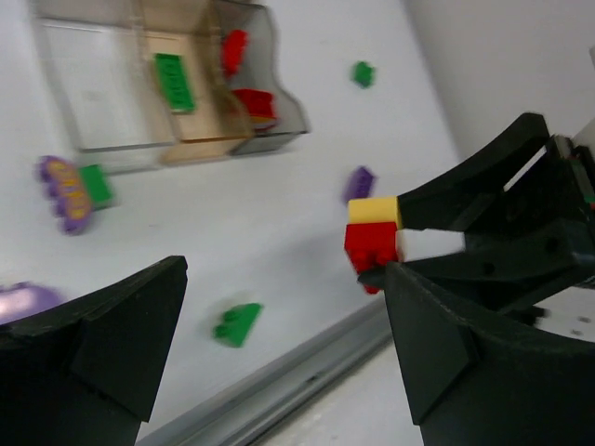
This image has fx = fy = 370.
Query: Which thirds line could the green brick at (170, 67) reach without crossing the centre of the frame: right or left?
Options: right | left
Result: left
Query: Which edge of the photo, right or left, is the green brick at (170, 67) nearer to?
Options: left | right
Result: left
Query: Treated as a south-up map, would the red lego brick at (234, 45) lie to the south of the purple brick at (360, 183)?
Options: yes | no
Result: yes
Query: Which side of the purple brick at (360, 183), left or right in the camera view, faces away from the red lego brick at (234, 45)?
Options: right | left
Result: right
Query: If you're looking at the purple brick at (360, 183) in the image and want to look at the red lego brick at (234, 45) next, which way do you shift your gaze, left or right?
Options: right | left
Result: left
